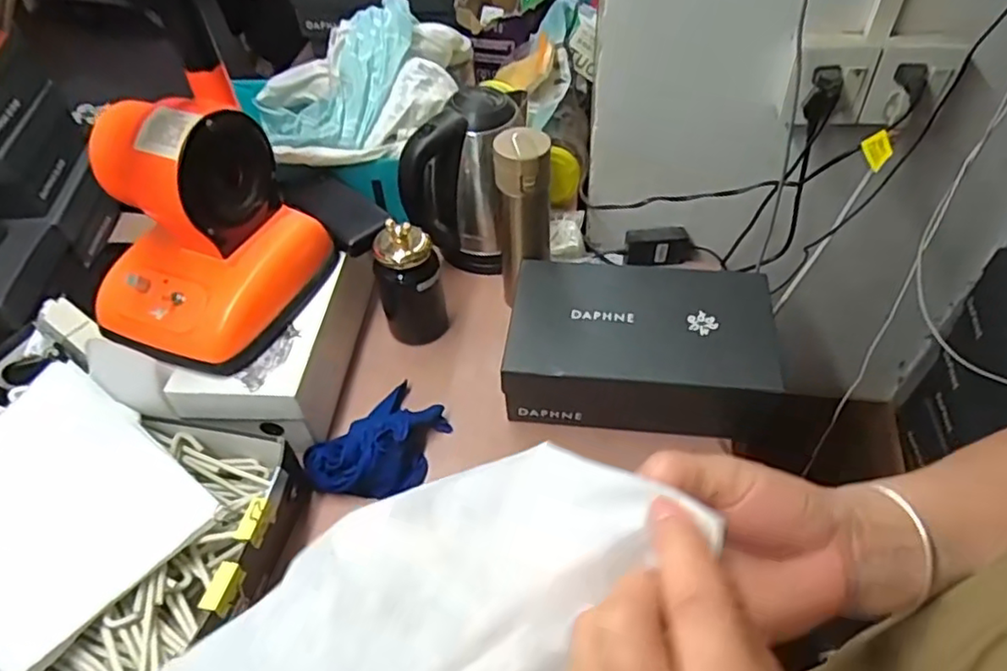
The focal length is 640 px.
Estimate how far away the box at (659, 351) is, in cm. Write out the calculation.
Opposite edges: (505, 339), (781, 361)
Real size ≈ 32.5 cm
Apparent size = √((781 - 505)² + (361 - 339)²) = 277 px
Depth = focal length · real size / apparent size = 640 · 32.5 / 277 = 75.1 cm
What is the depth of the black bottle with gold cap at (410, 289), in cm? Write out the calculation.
Opposite edges: (390, 218), (422, 345)
Real size ≈ 16.1 cm
Apparent size = √((422 - 390)² + (345 - 218)²) = 131 px
Depth = focal length · real size / apparent size = 640 · 16.1 / 131 = 78.7 cm
